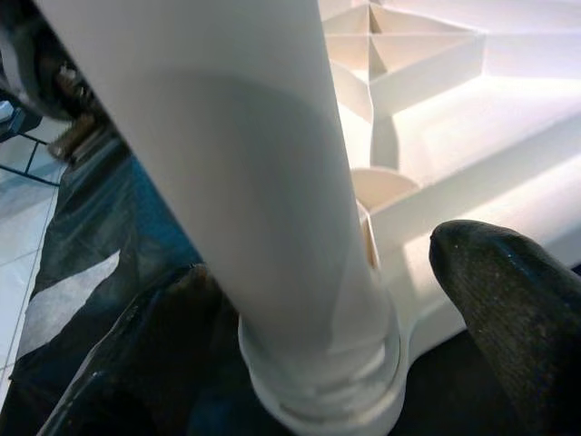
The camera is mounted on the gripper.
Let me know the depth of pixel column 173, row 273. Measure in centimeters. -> Depth: 8.0 cm.
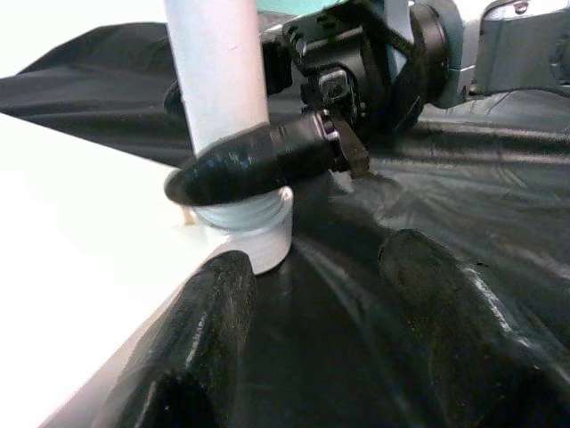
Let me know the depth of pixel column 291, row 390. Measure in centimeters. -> Depth: 14.0 cm.
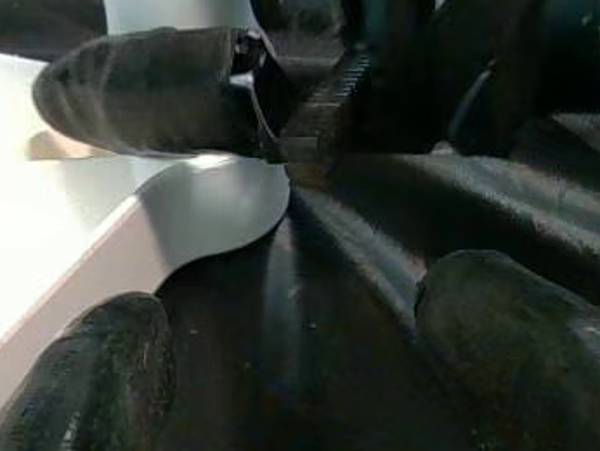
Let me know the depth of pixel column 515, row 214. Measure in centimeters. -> Depth: 19.3 cm.
